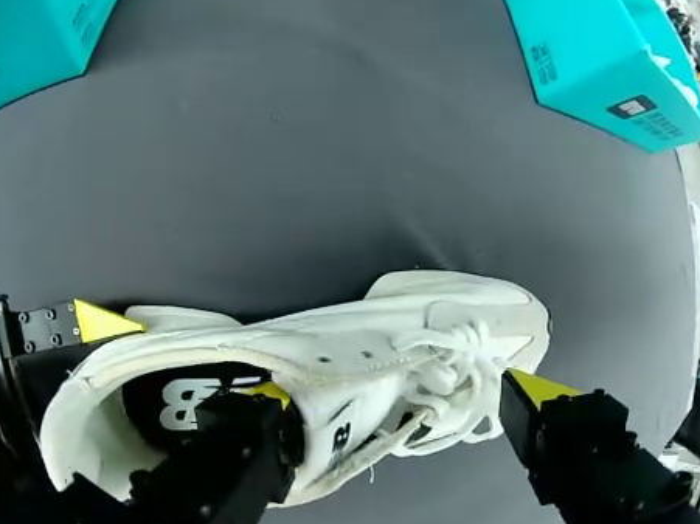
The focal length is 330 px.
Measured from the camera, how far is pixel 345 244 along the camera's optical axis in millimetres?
208

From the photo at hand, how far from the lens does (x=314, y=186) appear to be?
204 mm

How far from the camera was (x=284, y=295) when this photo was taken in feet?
0.643

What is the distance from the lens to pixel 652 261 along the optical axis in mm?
337

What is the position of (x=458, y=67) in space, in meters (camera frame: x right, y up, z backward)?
(0.090, 0.175, -0.242)

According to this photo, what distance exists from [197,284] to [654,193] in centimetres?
62.4

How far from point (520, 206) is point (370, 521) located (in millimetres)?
297

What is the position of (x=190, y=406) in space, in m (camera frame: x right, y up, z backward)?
(-0.086, -0.073, -0.142)

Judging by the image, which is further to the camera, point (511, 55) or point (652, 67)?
point (511, 55)

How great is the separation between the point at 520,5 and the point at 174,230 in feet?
1.348

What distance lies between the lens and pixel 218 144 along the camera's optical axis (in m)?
0.187

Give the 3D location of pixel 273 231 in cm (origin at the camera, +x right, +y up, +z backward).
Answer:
(-4.7, 1.8, -19.6)

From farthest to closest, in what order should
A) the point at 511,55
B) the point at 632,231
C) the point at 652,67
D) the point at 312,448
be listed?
the point at 632,231 > the point at 511,55 > the point at 652,67 > the point at 312,448

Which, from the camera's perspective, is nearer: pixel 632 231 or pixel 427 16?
pixel 427 16

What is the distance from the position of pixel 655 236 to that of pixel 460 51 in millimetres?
426

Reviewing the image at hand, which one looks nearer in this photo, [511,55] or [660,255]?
[511,55]

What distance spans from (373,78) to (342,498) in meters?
0.314

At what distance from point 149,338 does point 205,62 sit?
0.182 metres

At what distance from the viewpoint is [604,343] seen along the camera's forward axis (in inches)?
11.24

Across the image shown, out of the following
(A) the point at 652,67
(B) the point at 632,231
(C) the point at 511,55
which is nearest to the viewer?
(A) the point at 652,67

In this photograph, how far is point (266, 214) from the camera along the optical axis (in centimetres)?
19.5

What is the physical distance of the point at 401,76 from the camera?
225 mm

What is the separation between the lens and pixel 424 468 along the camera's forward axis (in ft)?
0.707
